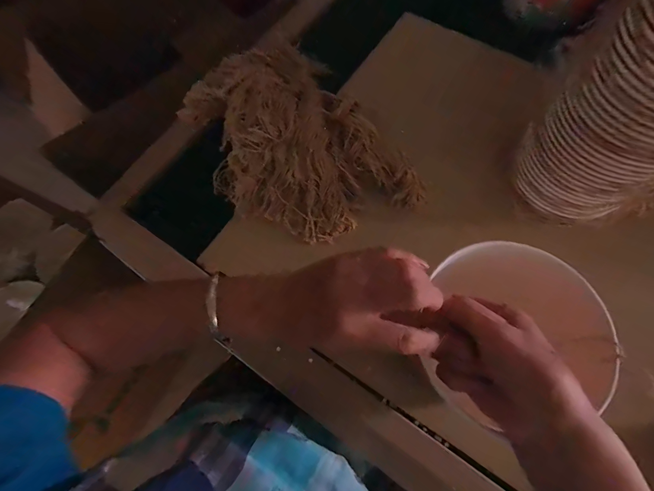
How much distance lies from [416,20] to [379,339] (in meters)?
0.544

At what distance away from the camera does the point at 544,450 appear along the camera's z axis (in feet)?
0.710

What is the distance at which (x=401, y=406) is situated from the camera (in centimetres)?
38.6

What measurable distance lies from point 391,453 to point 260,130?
44.3 cm

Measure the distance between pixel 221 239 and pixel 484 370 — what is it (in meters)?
0.346

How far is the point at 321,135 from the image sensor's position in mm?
454

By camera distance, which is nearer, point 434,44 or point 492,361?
point 492,361

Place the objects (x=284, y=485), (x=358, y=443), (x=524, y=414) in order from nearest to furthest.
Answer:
(x=524, y=414) < (x=284, y=485) < (x=358, y=443)

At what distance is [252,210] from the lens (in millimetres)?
455

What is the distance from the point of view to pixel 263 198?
1.492 ft

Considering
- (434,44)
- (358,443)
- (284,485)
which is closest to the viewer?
(284,485)

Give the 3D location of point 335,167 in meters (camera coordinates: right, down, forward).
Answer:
(0.012, -0.106, 0.453)

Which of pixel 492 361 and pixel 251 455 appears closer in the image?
pixel 492 361

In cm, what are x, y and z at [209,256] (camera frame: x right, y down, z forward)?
(-15.6, 1.4, 44.0)

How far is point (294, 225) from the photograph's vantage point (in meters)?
0.452

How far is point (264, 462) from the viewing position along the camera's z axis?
0.313 meters

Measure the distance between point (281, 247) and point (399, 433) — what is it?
0.272 metres

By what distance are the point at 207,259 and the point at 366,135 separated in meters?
0.275

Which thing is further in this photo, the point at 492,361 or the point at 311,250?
the point at 311,250

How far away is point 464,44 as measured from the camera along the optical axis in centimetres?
55.4

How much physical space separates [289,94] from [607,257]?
0.513 meters

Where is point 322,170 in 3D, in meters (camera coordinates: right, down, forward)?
(-0.006, -0.103, 0.450)

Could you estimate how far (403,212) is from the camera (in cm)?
46.8
